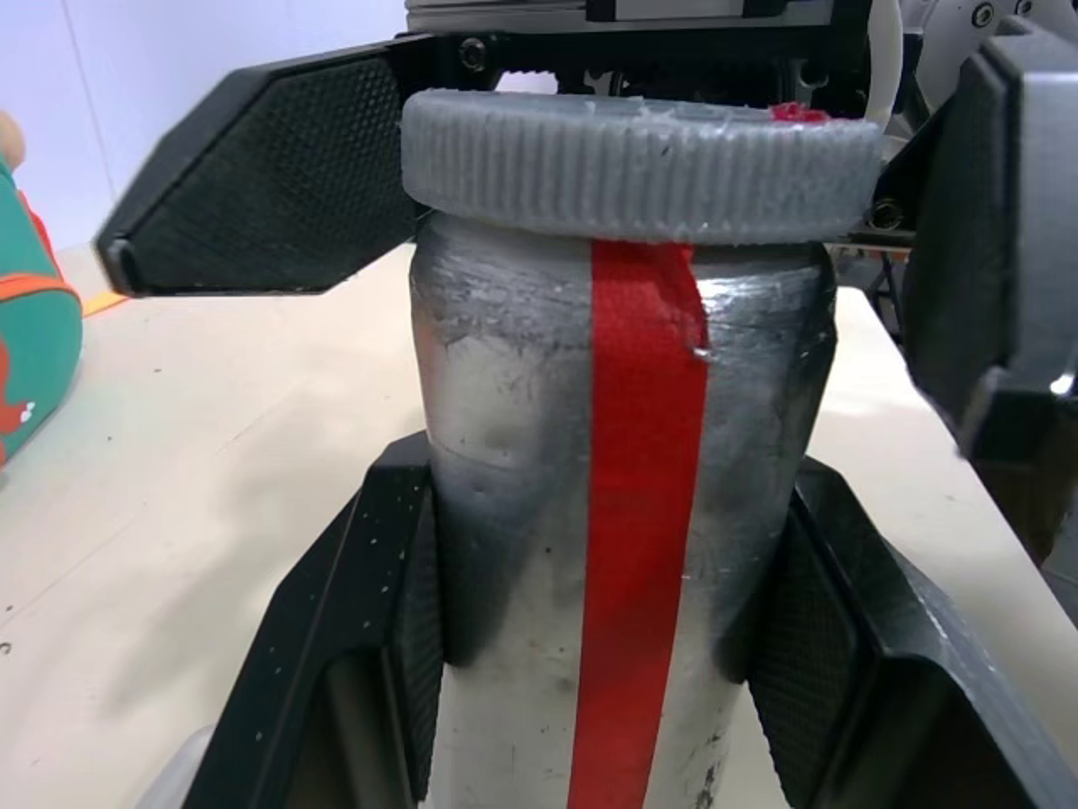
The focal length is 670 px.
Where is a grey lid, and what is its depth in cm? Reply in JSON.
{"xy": [637, 169], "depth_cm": 5.4}
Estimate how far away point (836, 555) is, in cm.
6.5
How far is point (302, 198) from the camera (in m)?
0.066
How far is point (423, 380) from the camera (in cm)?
7.2
